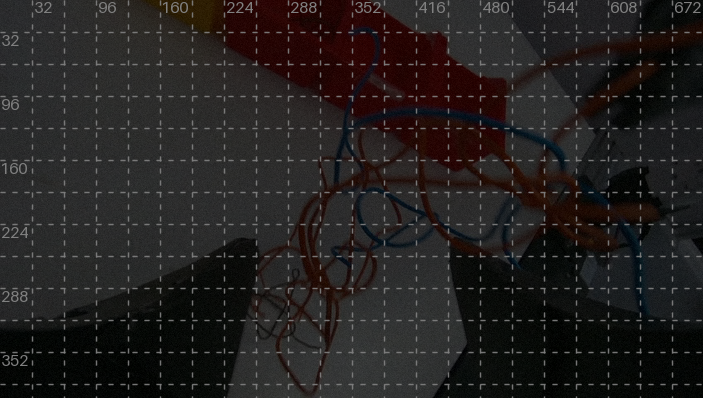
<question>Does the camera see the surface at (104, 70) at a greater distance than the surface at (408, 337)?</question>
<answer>no</answer>
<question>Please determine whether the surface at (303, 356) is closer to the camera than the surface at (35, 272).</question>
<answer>no</answer>
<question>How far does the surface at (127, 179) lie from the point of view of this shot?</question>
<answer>0.30 meters</answer>
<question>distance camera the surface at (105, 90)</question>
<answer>0.32 meters</answer>
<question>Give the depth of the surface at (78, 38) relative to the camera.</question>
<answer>0.32 meters</answer>
